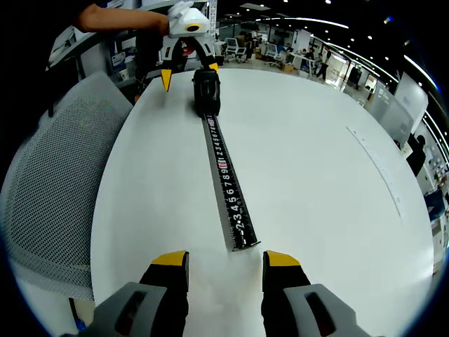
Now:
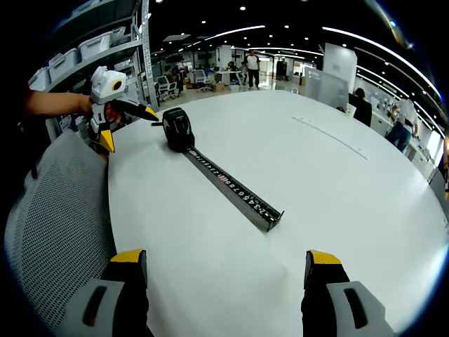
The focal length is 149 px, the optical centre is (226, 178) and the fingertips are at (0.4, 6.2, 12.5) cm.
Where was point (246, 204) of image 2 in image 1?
[226, 209]
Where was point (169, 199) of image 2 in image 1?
[161, 165]
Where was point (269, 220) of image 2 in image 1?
[240, 241]
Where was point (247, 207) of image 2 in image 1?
[225, 212]
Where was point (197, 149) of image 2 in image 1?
[217, 120]
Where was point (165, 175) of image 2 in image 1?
[173, 139]
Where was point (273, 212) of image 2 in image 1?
[251, 233]
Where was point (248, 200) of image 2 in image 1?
[232, 204]
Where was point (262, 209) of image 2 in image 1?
[240, 223]
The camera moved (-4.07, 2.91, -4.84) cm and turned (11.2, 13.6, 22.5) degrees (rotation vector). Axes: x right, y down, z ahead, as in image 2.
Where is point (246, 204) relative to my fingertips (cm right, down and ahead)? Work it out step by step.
Match in image 1: (226, 209)
Lens distortion: small
Corrected for the turn = (226, 209) rotated by (-11.2, -13.6, -22.5) degrees = (209, 246)
Shift in y = 246 - 204 = 42 px
Pixels from centre = 246 - 178 = 68 px
Depth = (focal length * move down - pixels from centre * move ahead) / shift = (149 * 2.91 - 68 * (-4.84)) / 42 = (433.59 - (-329.12)) / 42 = 762.71 / 42 = 18.2 cm
Right of the camera = (x - centre x) * depth / focal length = (246 - 226) * 18.2 / 149 = 2.4 cm
Down from the camera = (y - centre y) * depth / focal length = (204 - 178) * 18.2 / 149 = 3.2 cm
Offset = (right, down, depth) - fingertips = (2.4, 3.2, 18.2) - (0.4, 6.2, 12.5) = (2.0, -3.0, 5.7) cm
Would the fingertips close on that exact spot? no
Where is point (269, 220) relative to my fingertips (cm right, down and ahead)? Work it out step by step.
Match in image 1: (240, 241)
Lens distortion: small
Corrected for the turn = (240, 241) rotated by (-11.2, -13.6, -22.5) degrees = (236, 273)
Shift in y = 273 - 220 = 53 px
Pixels from centre = 273 - 178 = 95 px
Depth = (focal length * move down - pixels from centre * move ahead) / shift = (149 * 2.91 - 95 * (-4.84)) / 53 = (433.59 - (-459.8)) / 53 = 893.39 / 53 = 16.9 cm
Right of the camera: about 5.2 cm
Down from the camera: about 5.0 cm
Offset = (right, down, depth) - fingertips = (5.2, 5.0, 16.9) - (0.4, 6.2, 12.5) = (4.8, -1.2, 4.4) cm
Would the fingertips close on that exact spot? no
